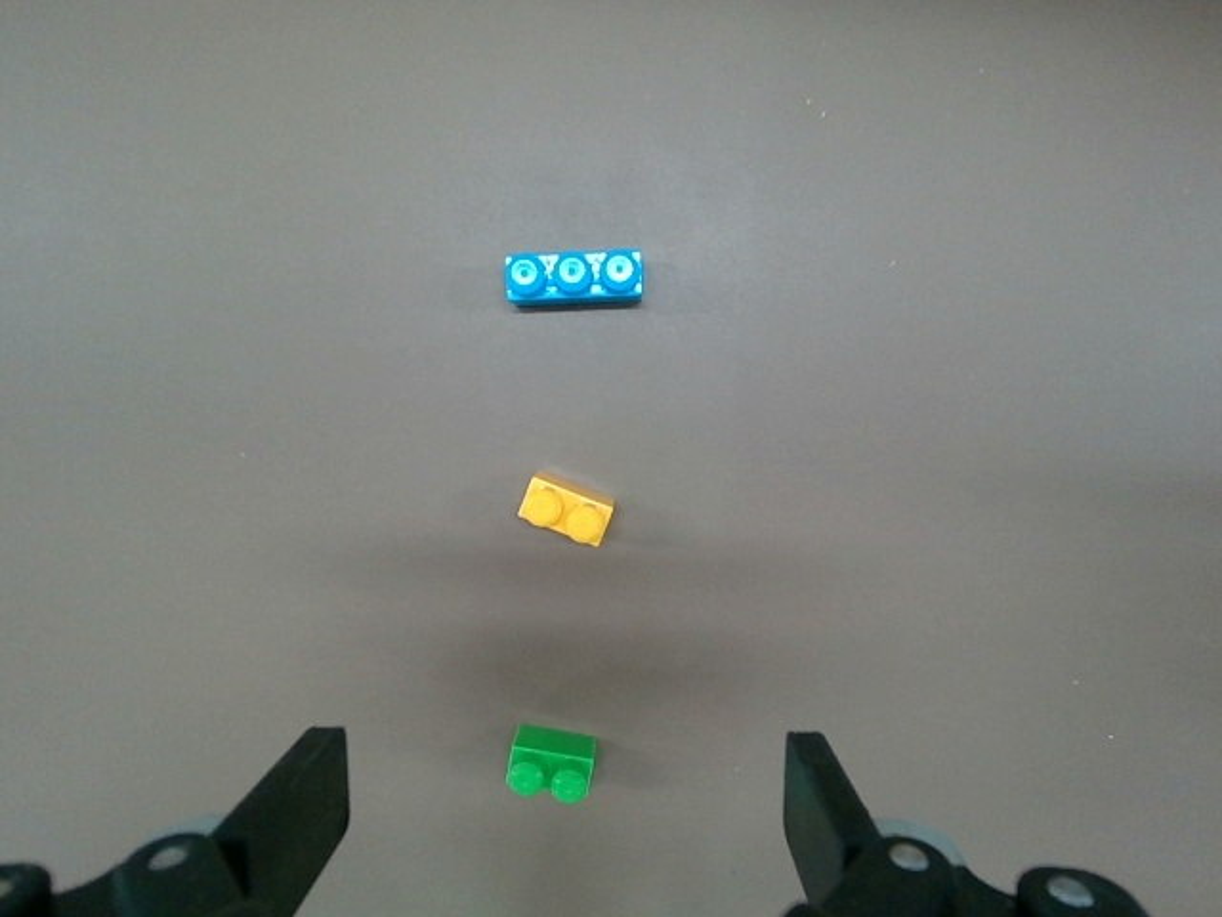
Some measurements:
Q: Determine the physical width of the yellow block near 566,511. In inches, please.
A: 1.5
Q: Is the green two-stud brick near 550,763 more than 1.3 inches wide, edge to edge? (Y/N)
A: Y.
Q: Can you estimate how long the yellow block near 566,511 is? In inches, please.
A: 2.5
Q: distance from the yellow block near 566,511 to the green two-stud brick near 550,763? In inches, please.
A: 7.5
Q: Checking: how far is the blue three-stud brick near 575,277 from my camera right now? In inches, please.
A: 19.6
